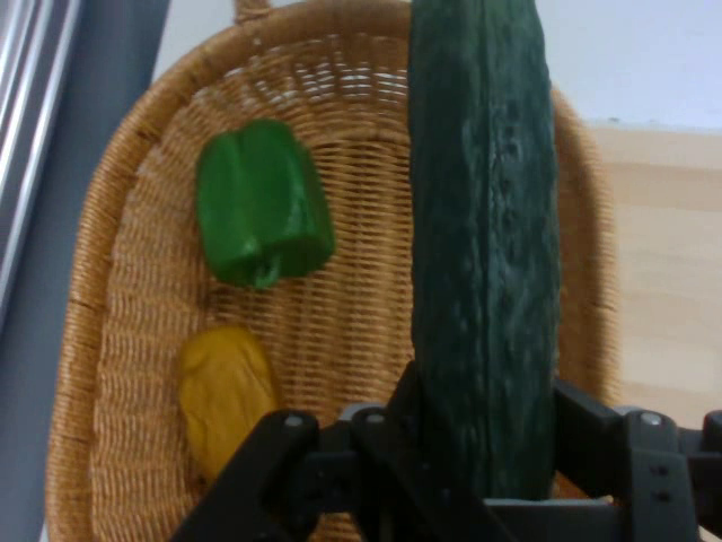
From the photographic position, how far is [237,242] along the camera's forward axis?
340 millimetres

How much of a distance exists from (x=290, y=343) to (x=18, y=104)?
13.77 inches

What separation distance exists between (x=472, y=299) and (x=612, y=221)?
0.624 feet

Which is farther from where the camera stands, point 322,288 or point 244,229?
point 322,288

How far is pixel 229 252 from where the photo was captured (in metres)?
0.34

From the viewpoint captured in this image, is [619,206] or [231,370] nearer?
[231,370]

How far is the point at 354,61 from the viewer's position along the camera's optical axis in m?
0.39

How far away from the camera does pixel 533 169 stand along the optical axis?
141 millimetres

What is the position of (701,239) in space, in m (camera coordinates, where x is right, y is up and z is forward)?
(0.181, 0.016, 0.368)

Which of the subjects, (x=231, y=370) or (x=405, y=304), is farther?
(x=405, y=304)

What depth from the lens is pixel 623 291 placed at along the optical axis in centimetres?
37.0

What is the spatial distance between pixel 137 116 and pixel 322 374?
17.0cm

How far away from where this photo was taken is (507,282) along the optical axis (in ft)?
0.45

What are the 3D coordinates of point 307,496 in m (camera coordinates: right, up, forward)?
(-0.010, -0.042, 0.127)

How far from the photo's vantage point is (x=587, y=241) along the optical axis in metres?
0.31

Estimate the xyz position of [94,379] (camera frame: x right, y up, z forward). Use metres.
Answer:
(-0.136, -0.056, 0.350)

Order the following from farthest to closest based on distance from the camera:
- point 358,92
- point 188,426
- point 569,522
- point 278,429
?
point 358,92 > point 188,426 > point 278,429 > point 569,522

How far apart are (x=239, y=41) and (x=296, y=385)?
18.9cm

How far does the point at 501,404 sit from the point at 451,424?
0.01m

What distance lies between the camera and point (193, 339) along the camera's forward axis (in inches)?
13.72

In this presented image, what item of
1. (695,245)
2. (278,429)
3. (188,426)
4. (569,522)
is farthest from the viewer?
(695,245)

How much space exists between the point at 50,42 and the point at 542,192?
0.57m

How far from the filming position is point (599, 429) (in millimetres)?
137
